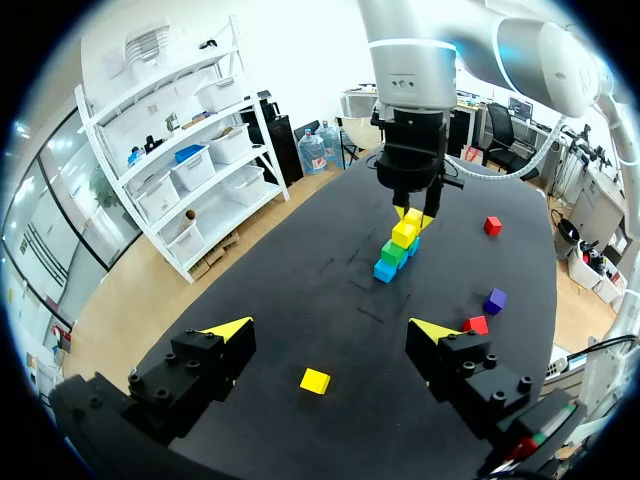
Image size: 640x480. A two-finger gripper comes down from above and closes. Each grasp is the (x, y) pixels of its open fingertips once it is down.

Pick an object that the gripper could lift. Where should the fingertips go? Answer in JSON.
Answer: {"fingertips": [[301, 376], [334, 387]]}

